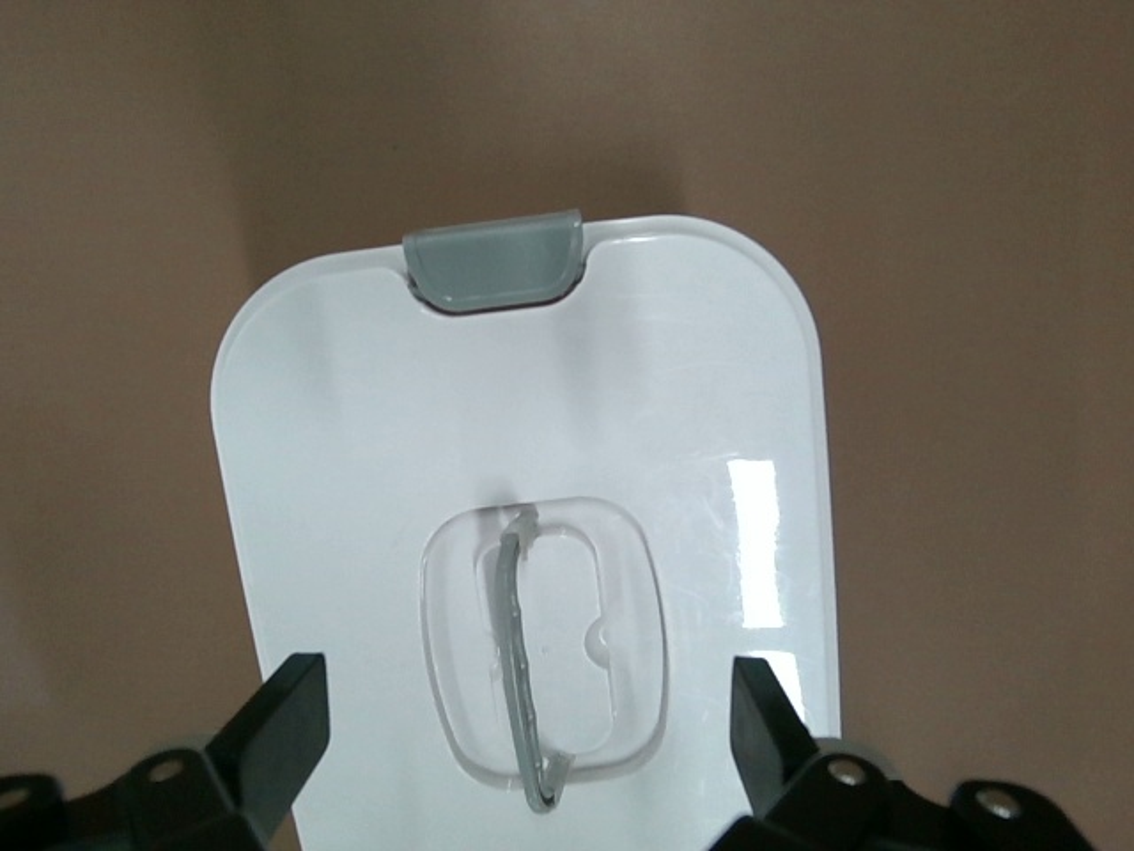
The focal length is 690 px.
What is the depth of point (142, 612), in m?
0.434
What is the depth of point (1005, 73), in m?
0.390
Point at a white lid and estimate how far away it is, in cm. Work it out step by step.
Location: (647, 406)
Opposite edges: (243, 577), (829, 518)
Span in pixels = √((829 - 243)² + (577 - 518)²) = 589 px
Real span ≈ 23.6 cm
Distance = focal length × real span / span in pixels = 690 × 23.6 / 589 = 27.6 cm
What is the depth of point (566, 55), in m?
0.383
